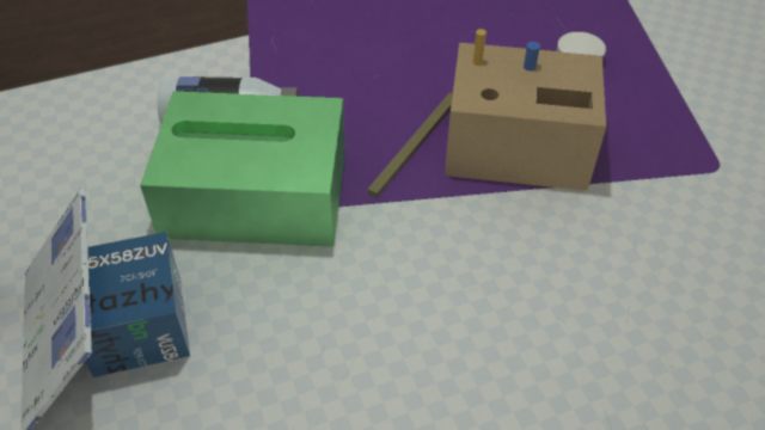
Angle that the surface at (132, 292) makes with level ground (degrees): 0
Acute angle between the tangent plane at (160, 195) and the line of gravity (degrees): 0
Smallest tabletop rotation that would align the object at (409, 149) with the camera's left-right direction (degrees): 59
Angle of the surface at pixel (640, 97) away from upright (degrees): 90
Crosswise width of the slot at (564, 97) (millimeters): 20
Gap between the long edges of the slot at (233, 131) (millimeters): 19
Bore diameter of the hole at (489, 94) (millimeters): 14
